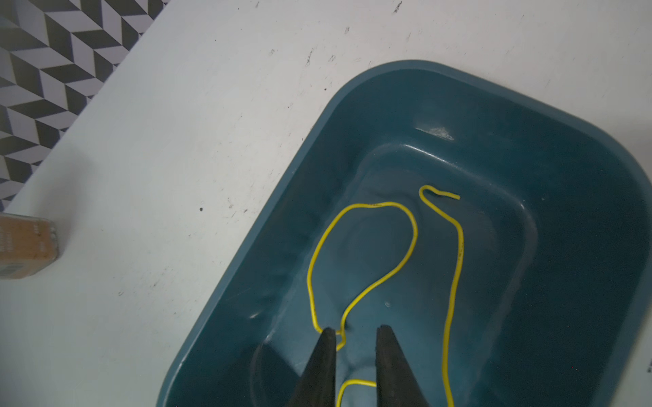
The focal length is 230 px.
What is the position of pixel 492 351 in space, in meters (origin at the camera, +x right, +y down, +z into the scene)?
(0.092, 0.084, 0.143)

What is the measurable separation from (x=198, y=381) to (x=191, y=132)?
0.244 m

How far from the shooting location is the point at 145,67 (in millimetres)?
305

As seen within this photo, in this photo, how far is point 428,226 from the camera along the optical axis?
0.167m

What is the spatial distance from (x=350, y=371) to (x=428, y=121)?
0.171 metres

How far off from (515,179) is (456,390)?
0.438ft

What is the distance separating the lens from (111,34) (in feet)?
0.878

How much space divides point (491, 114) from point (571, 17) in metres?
0.172

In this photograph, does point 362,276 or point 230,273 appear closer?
point 230,273

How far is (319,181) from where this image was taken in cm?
15.0

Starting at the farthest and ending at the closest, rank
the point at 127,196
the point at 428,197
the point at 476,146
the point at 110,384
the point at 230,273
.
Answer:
the point at 127,196 > the point at 110,384 > the point at 428,197 > the point at 476,146 > the point at 230,273

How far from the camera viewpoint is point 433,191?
17.0cm

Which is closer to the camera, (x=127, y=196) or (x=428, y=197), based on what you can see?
(x=428, y=197)

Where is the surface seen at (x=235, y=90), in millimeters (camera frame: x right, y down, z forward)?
(-130, -132, 266)

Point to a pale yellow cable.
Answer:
(414, 240)

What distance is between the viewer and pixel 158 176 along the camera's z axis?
25.6 cm

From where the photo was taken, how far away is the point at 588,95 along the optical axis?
0.178 metres

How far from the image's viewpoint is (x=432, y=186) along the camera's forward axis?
0.171m
